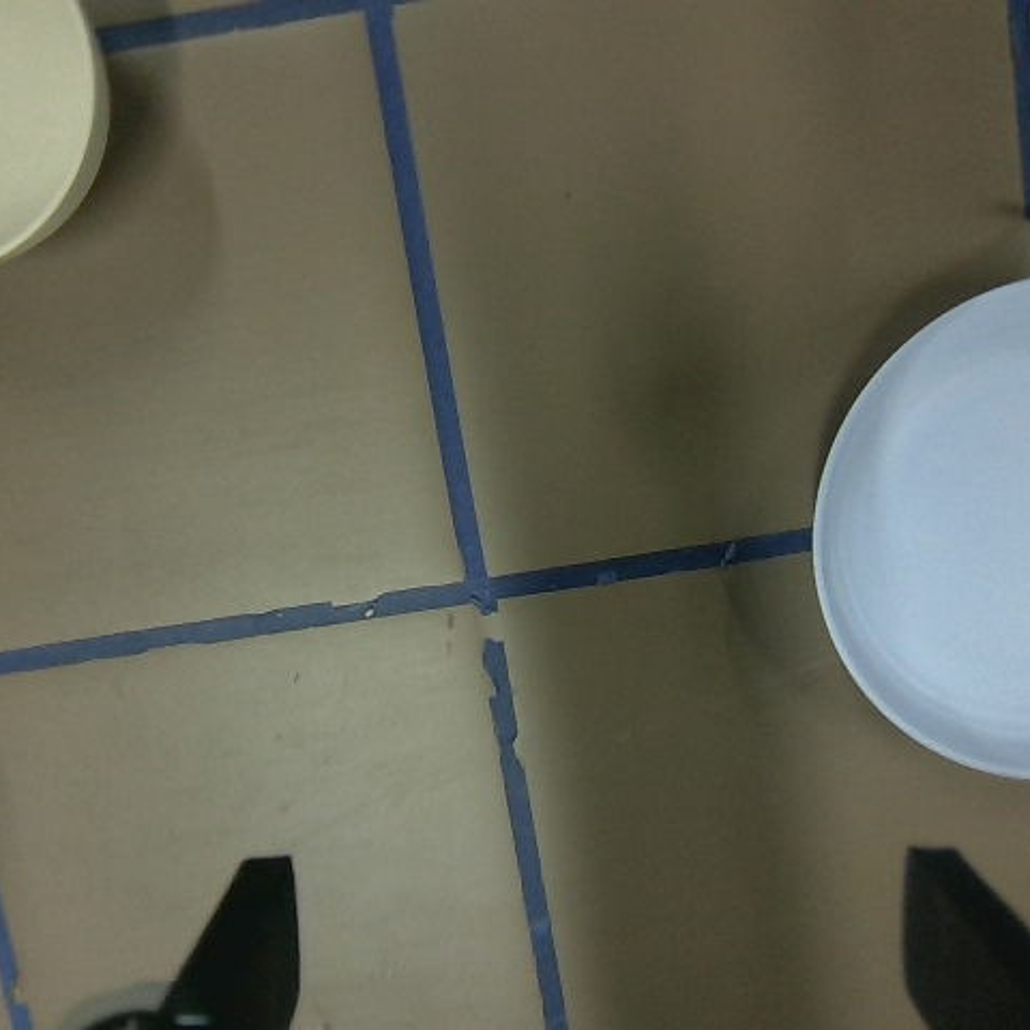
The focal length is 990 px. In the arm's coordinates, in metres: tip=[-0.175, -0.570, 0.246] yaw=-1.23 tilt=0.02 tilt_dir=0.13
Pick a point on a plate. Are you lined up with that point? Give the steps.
Plate: pixel (1007, 516)
Spot straight below the gripper: (546, 596)
Offset right in the picture: about 0.190 m
Offset up in the picture: about 0.031 m
Picture right, in the arm's axes = (cos(yaw), sin(yaw)) = (cos(-1.23), sin(-1.23)) = (0.334, -0.942)
Picture up, in the arm's axes = (-sin(yaw), cos(yaw)) = (0.942, 0.334)
Move = offset right * picture right + offset up * picture up = 0.190 * (0.334, -0.942) + 0.031 * (0.942, 0.334) = (0.093, -0.169) m
New position = tip + move = (-0.175, -0.570) + (0.093, -0.169) = (-0.082, -0.739) m
Length of the move = sqrt(0.093^2 + (-0.169)^2) = 0.193 m
Lined up (within 0.02 m)? 0.193 >= 0.02, so no
